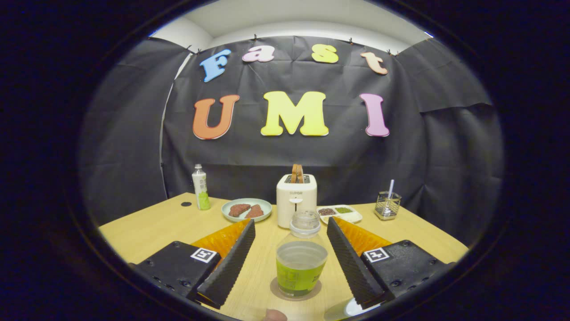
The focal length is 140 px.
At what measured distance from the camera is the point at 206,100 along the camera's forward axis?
706mm

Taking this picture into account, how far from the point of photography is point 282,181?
460mm

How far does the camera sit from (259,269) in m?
0.216

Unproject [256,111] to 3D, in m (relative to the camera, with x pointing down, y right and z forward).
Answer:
(-0.318, -0.173, 0.703)

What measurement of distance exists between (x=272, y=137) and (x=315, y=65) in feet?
2.031

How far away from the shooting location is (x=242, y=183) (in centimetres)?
69.6

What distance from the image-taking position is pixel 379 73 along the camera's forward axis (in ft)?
2.095

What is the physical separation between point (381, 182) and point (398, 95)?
674 millimetres

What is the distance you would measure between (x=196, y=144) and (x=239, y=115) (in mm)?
320

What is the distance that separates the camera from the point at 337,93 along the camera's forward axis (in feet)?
2.249

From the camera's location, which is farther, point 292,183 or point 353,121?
point 353,121

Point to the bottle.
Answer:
[301, 261]

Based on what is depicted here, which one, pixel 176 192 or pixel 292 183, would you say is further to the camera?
pixel 176 192

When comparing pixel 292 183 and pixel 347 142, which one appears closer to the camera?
pixel 292 183

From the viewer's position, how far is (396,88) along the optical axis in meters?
0.620

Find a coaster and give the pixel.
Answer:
[278, 295]

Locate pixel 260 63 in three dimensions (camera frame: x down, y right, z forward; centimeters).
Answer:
(-75.3, -18.8, 70.2)

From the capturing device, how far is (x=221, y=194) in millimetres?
699

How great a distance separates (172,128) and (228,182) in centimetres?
58.4
